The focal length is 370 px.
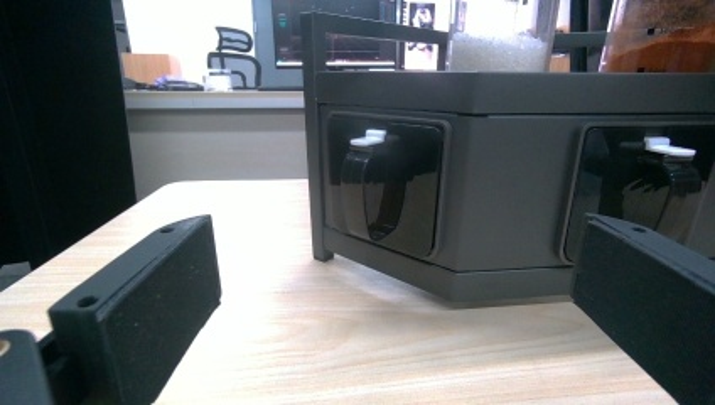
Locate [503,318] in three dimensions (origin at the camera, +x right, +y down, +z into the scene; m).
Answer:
(0.090, 0.071, 0.226)

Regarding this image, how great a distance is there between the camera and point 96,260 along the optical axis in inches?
11.58

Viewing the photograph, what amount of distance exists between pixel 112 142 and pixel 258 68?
149.3 cm

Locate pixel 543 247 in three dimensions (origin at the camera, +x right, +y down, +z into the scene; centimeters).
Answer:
(11.5, 2.7, 22.5)

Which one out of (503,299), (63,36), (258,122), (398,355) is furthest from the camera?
(258,122)

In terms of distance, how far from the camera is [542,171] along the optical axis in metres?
0.205

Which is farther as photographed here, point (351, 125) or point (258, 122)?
point (258, 122)

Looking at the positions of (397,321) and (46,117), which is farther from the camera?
(46,117)

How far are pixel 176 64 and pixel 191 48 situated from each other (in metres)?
0.236

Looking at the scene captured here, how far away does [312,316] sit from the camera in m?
0.223

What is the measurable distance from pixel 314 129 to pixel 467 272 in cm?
13.7

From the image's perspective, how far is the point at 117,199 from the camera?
1282 millimetres

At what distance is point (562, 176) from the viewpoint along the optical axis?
208mm

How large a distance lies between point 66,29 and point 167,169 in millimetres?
597

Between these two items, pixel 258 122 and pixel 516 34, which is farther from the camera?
pixel 258 122

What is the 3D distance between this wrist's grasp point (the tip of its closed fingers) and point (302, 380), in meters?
0.103

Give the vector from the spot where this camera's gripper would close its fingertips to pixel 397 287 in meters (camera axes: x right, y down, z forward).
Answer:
(0.019, 0.052, 0.146)

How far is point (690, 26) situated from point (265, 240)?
0.353 metres

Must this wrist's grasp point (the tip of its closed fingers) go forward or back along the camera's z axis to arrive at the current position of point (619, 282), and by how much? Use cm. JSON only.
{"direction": "back", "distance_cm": 3.0}

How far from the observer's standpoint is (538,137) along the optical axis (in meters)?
0.196

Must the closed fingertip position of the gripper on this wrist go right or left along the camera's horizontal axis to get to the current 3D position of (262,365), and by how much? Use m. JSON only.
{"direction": "left", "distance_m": 0.057}

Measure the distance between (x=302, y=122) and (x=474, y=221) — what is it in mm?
1469

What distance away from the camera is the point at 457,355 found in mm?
192

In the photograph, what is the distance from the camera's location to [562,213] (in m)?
0.218

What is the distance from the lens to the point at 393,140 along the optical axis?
221 millimetres

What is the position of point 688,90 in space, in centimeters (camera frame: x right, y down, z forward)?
(18.2, -6.2, 20.0)

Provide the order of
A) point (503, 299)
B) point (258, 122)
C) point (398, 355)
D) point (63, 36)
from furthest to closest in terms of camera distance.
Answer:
point (258, 122), point (63, 36), point (503, 299), point (398, 355)
